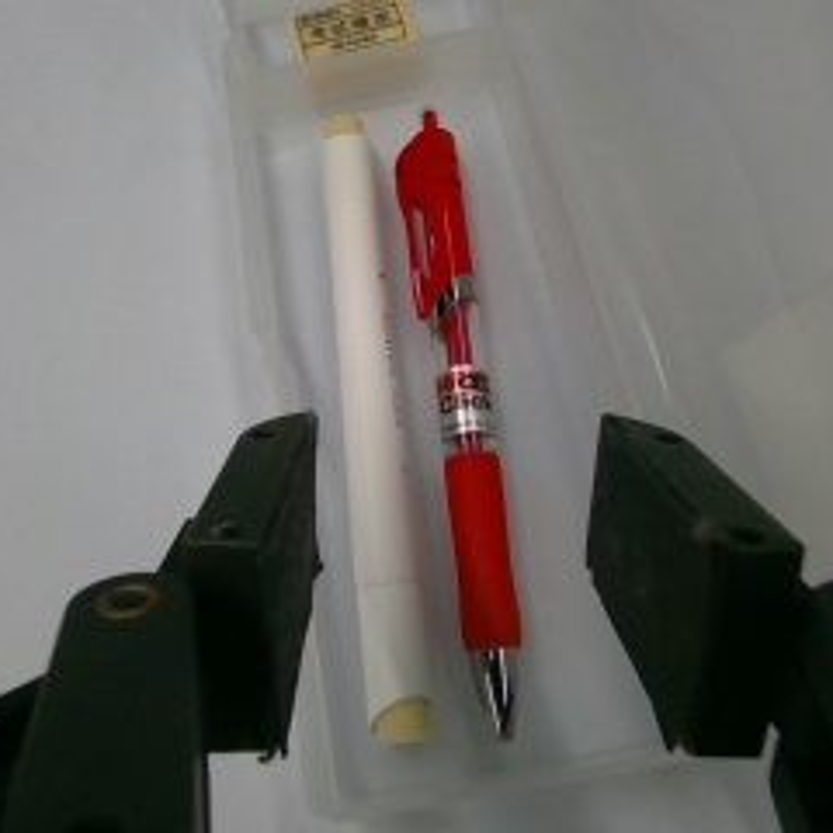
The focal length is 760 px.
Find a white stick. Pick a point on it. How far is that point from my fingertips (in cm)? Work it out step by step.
Where the fingertips would meet: at (440, 460), depth ≈ 11.2 cm
White stick: at (373, 432), depth ≈ 16.3 cm
Ahead = object depth − fingertip depth = 16.3 − 11.2 = 5.1 cm
Right of the fingertips ≈ -1.0 cm
Down from the fingertips ≈ -0.3 cm
Distance = √(ahead² + right² + down²) = √(5.1² + (-1.0)² + (-0.3)²) = 5.2 cm
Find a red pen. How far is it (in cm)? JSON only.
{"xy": [466, 432], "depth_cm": 15.6}
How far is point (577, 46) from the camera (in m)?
0.208
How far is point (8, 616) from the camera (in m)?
0.162
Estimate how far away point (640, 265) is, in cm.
18.1
